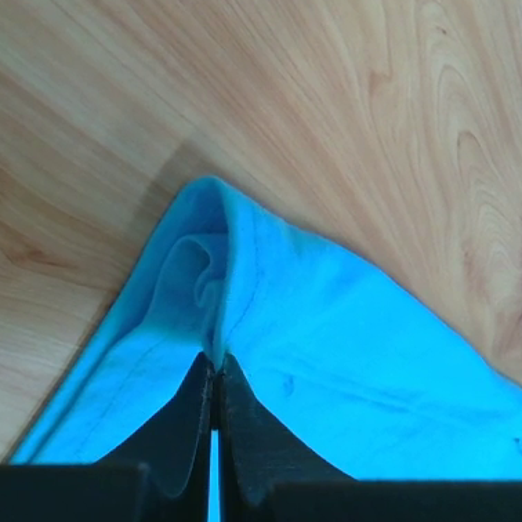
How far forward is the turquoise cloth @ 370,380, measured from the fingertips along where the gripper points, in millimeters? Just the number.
49
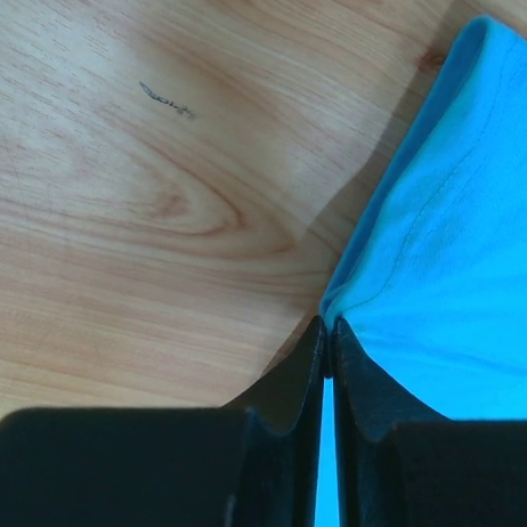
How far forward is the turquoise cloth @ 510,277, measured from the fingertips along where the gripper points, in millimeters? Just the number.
22
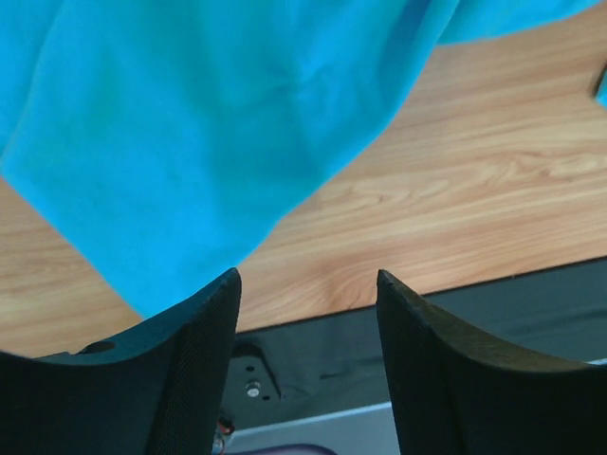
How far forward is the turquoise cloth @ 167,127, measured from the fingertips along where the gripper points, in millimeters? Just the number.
55
